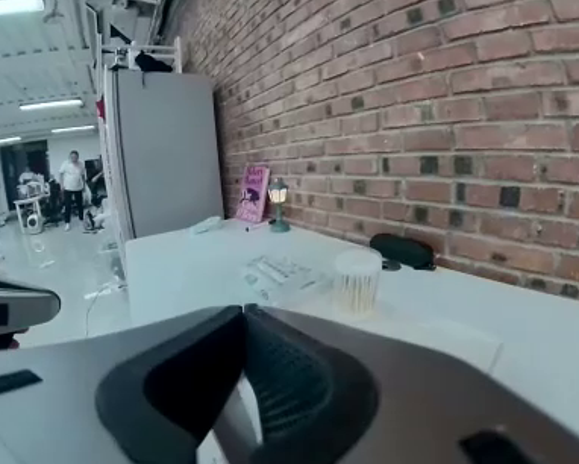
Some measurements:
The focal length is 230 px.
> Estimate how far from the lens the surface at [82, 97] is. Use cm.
273.0 cm.
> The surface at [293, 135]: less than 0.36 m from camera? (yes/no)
No
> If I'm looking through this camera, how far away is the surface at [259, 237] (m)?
Somewhere near 0.792 m.
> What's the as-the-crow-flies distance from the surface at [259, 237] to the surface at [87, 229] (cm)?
~414.9 cm
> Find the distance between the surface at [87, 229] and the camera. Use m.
3.113 m from the camera.
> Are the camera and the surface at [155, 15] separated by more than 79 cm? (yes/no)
Yes
